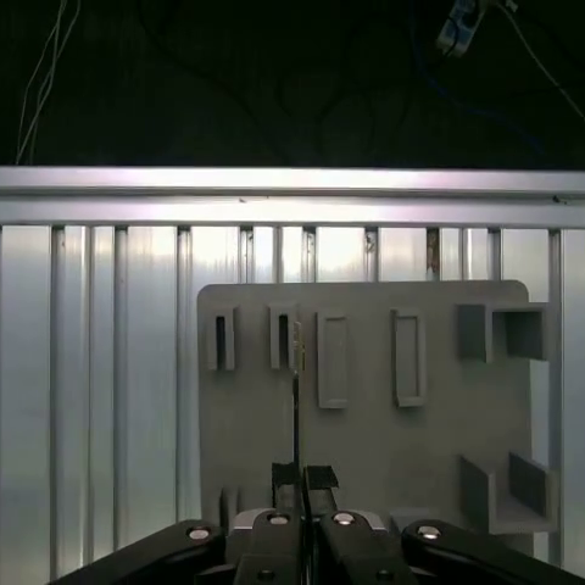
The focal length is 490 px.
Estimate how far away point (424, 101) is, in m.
1.148
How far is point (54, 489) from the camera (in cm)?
30.5
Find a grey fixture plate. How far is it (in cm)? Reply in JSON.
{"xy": [369, 453], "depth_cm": 29.8}
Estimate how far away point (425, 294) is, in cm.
30.0
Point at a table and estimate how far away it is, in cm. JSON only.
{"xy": [28, 402], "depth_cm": 30.3}
